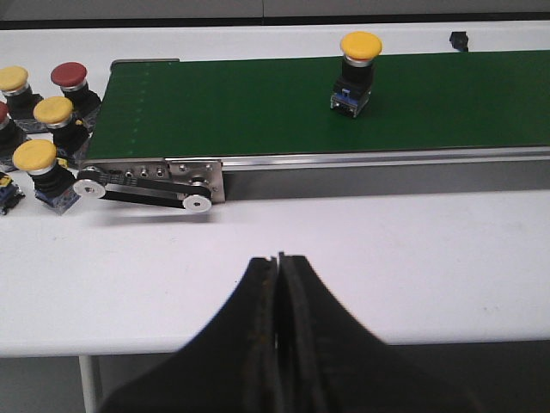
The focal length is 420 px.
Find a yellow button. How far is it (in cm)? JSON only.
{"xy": [359, 45], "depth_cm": 38.7}
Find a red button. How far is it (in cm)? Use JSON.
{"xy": [70, 73], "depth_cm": 46.8}
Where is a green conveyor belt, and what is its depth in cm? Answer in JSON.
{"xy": [445, 99], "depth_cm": 44.7}
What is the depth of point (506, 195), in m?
0.459
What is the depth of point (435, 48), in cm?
61.7
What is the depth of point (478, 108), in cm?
43.8
